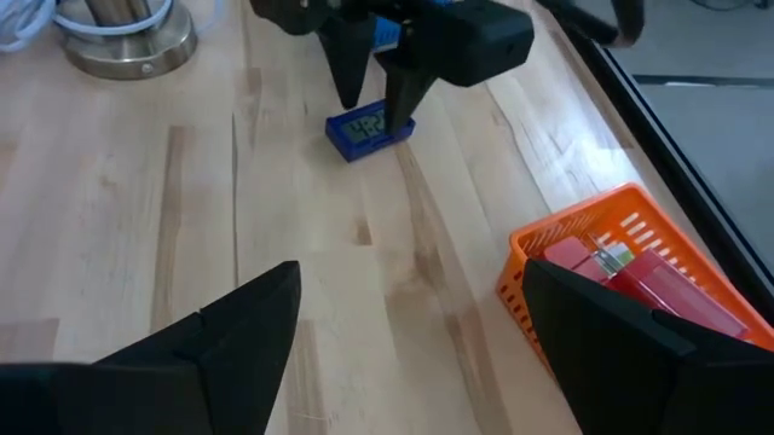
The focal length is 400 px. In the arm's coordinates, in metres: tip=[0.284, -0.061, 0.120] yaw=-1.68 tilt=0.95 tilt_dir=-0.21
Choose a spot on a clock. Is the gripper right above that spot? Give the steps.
Clock: pixel (369, 126)
Where the gripper would land: (372, 383)
Offset right in the image ≈ -0.009 m
Offset up in the image ≈ 0.181 m
Image right, in the arm's axes = (cos(yaw), sin(yaw)) = (cos(-1.68), sin(-1.68)) = (-0.109, -0.994)
Image up, in the arm's axes = (-sin(yaw), cos(yaw)) = (0.994, -0.109)
Move = offset right · image right + offset up · image up = -0.009 · (-0.109, -0.994) + 0.181 · (0.994, -0.109) = (0.181, -0.011) m
Target = tip + move = (0.284, -0.061) + (0.181, -0.011) = (0.465, -0.072) m
Distance to move = √(0.181² + (-0.011)²) = 0.181 m
Lined up (within 0.02 m)? 0.181 ≥ 0.02, so no
